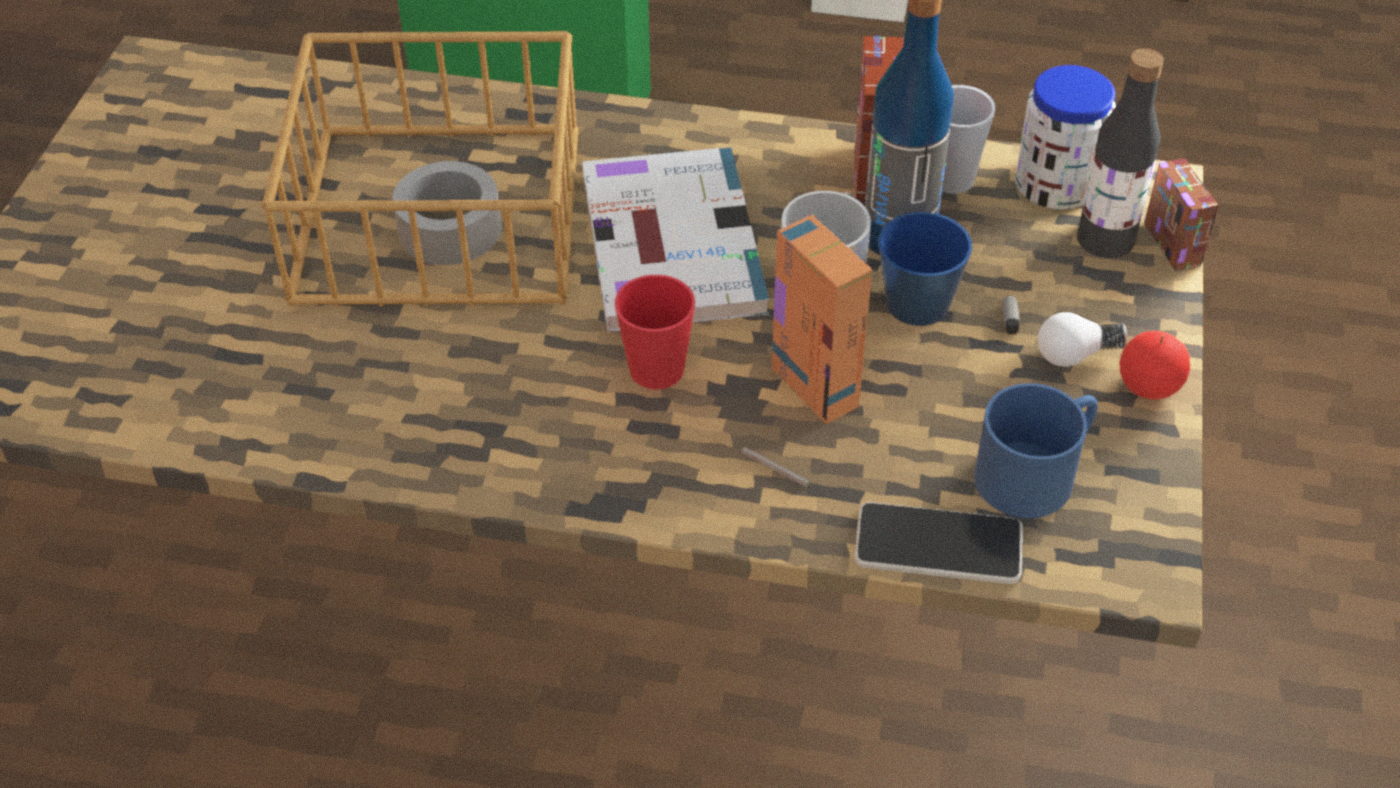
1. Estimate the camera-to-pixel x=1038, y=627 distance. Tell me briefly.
About 2.44 meters from the camera.
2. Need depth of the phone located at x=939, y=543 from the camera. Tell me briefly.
It's roughly 1.53 meters from the lens.
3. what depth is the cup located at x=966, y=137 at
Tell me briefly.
I'd estimate 1.79 meters.
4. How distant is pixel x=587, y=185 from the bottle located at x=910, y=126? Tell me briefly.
It comes to 0.37 meters.
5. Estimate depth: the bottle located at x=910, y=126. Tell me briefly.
Depth: 1.66 meters.
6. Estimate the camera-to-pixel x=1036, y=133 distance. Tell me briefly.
Close to 1.78 meters.
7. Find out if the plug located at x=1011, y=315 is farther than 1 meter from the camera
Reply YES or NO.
YES
